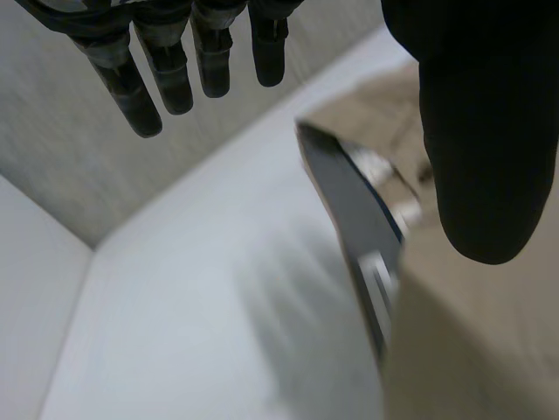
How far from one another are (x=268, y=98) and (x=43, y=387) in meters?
0.596

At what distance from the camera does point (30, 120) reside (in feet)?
1.947

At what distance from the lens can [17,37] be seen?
54.7 cm

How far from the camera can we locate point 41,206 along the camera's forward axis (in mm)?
648

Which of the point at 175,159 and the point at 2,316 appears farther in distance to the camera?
the point at 175,159

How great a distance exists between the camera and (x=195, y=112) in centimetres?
67.4

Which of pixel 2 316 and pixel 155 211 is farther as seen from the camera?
pixel 155 211

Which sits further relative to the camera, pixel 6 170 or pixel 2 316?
pixel 6 170

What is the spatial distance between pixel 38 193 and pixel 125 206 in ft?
0.497

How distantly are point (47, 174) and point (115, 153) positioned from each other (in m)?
0.127

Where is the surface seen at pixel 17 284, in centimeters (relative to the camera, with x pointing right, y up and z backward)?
(-35.7, -9.8, -46.1)

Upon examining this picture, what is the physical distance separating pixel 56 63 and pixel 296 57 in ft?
1.427

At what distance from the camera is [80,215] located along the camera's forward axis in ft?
2.228

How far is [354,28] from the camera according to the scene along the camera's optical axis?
712 millimetres

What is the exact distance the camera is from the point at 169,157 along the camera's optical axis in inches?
27.21

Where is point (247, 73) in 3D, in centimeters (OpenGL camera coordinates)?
(-6.5, 27.5, -67.8)

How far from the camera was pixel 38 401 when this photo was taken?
373 mm

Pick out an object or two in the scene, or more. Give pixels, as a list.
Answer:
- grey waistband [349,206]
